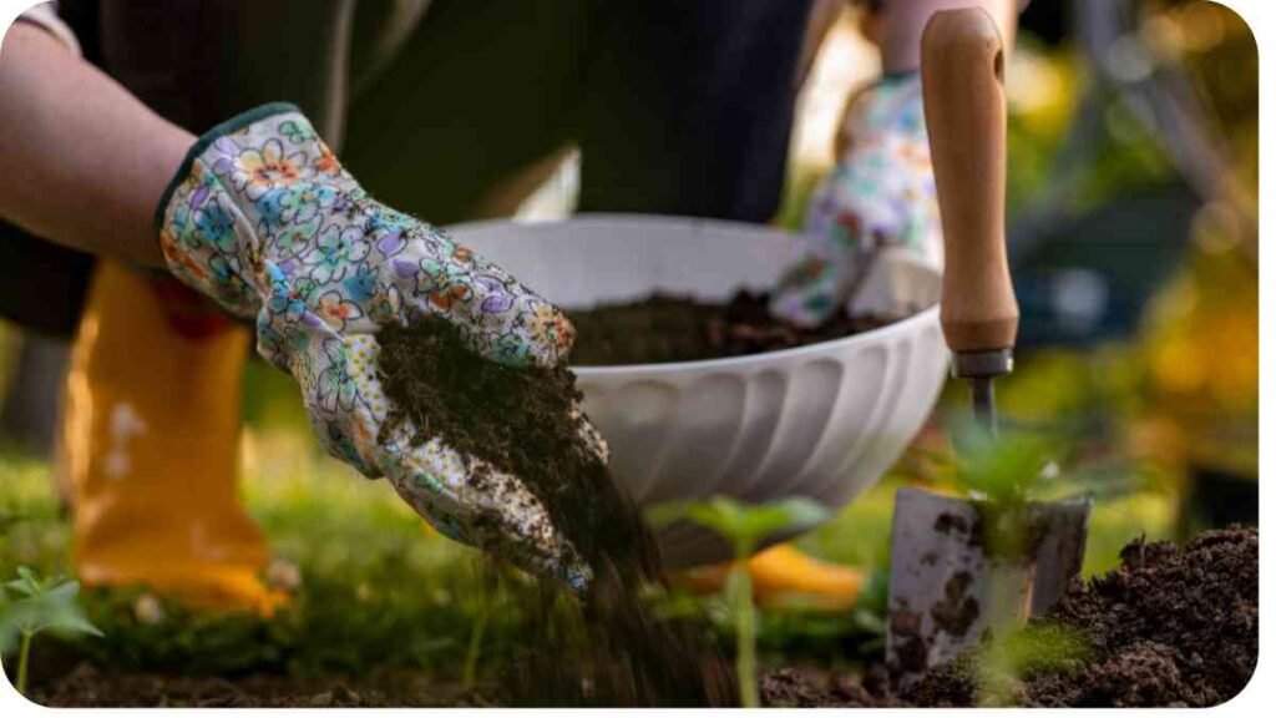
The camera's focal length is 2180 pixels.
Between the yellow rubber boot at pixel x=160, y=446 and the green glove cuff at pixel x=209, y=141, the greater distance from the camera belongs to the yellow rubber boot.
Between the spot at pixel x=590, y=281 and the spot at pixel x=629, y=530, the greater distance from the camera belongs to the spot at pixel x=590, y=281.
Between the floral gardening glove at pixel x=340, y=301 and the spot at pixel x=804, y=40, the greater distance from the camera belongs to the spot at pixel x=804, y=40.
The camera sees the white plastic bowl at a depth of 1085 mm.
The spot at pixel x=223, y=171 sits 1002 mm from the camera.
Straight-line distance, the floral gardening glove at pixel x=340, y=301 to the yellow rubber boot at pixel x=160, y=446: 532 mm.
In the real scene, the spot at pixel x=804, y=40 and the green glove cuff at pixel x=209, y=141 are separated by 471 mm, point to point.
